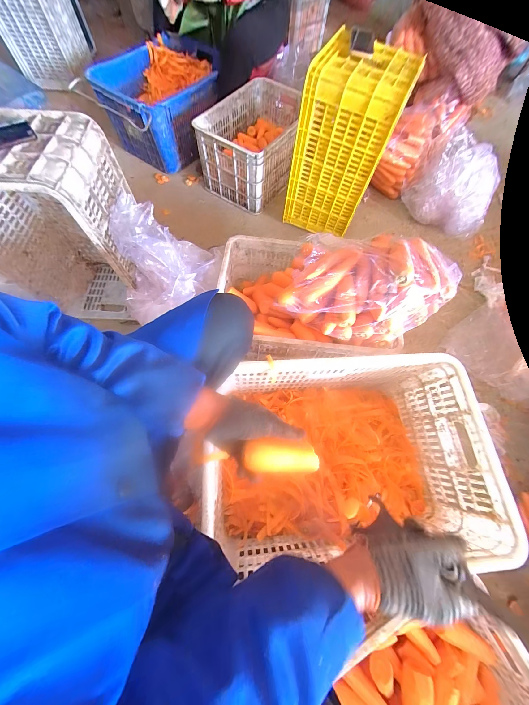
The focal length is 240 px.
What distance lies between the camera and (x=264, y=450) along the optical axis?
327 mm

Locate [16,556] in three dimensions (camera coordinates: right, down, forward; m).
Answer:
(-0.145, 0.120, 0.140)

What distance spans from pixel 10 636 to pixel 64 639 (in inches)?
1.19

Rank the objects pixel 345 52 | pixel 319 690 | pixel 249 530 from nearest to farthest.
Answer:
pixel 319 690
pixel 249 530
pixel 345 52

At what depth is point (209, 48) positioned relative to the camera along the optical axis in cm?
113.0

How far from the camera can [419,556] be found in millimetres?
266

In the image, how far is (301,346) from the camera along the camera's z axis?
63.5 centimetres

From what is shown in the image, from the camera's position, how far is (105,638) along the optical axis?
0.524ft

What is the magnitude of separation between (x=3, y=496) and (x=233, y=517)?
1.960 feet

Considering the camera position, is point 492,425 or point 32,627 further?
point 492,425

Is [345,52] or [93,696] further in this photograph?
[345,52]

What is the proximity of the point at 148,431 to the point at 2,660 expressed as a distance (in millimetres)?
198

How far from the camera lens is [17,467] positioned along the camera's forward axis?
0.509 feet

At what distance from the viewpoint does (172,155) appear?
1181mm

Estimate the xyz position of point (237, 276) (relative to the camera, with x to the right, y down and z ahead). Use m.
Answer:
(-0.103, -0.287, 0.899)

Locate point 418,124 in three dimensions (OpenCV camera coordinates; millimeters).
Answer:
(663, -983, 1027)

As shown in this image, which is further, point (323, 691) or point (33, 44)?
point (33, 44)

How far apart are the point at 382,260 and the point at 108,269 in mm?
1027

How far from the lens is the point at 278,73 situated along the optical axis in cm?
119.8

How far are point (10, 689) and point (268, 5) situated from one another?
191.3 cm

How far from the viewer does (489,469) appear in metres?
0.509

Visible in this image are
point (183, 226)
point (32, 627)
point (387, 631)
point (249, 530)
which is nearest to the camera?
point (32, 627)

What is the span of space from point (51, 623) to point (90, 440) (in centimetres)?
11.1
